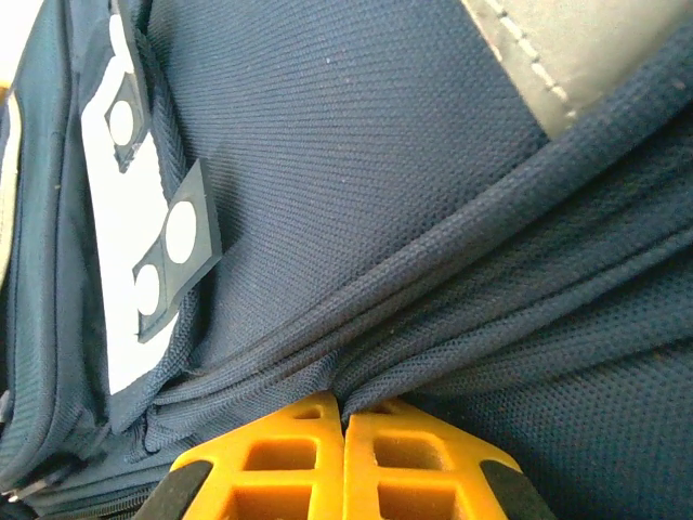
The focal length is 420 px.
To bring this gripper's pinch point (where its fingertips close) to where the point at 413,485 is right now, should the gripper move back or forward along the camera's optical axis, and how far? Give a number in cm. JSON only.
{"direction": "back", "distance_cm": 3.5}

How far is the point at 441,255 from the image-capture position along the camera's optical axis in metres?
0.062

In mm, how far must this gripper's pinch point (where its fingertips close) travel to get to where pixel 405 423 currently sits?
21

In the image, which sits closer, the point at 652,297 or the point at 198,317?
the point at 652,297

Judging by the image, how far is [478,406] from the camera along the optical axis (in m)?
0.077

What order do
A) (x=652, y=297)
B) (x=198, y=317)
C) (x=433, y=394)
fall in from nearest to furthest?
(x=652, y=297), (x=433, y=394), (x=198, y=317)

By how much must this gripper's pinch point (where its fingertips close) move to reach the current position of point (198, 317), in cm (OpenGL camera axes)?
(-4.2, 2.0, -2.1)

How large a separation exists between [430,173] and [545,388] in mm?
40

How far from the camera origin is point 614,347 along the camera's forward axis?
6.0cm

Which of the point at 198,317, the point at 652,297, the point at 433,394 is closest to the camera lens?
the point at 652,297

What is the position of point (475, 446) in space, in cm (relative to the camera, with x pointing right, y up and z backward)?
(2.0, -3.0, -6.7)

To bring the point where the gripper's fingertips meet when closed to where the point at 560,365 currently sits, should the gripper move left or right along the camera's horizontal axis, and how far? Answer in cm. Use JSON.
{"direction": "right", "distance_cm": 3.2}

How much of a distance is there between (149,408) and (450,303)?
0.341 feet

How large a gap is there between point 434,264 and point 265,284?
0.147ft

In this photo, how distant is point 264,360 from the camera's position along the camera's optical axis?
3.37 inches

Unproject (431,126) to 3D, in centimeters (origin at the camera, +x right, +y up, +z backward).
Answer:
(1.3, 2.1, -6.8)

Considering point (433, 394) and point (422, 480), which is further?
point (433, 394)

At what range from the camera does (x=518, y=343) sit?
69 mm

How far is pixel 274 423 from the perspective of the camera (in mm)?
76

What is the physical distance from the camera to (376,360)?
7.7 cm

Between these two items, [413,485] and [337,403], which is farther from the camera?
[337,403]

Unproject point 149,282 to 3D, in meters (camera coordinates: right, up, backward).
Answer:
(-0.056, -0.007, -0.120)

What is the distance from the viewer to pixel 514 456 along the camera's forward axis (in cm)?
7.4

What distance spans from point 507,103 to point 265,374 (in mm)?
67

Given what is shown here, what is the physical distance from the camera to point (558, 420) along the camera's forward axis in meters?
0.068
